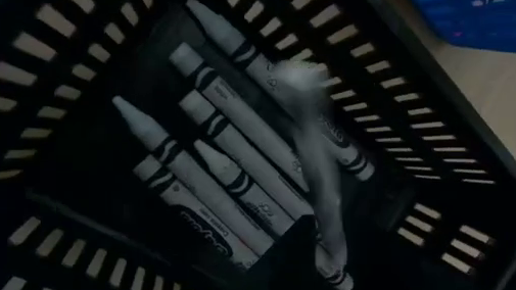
1. Which way is the black basket at (442,212) from the gripper, left or right? Return JSON.
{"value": "right"}
2. Determine the axial distance between the fingertips and the black basket at (442,212). In centimeters, please. Return JSON.
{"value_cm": 3.0}
